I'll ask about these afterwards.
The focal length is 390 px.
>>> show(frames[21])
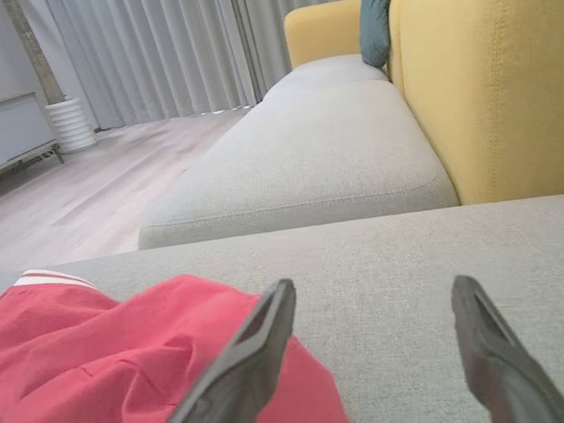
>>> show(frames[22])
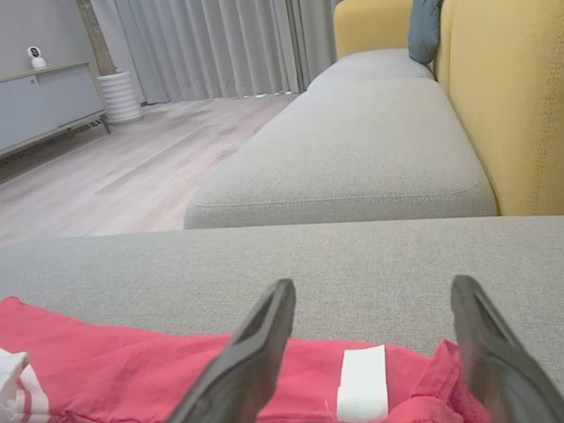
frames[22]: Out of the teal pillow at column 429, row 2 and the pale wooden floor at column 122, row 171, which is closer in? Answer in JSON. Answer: {"estimate": "teal pillow"}
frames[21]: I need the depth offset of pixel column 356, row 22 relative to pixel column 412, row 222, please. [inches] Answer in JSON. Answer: {"estimate_in": 86.4}
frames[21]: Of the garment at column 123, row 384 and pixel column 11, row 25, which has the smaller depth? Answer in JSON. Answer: {"estimate": "garment at column 123, row 384"}
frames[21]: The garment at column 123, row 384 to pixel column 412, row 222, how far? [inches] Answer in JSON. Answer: {"estimate_in": 12.9}
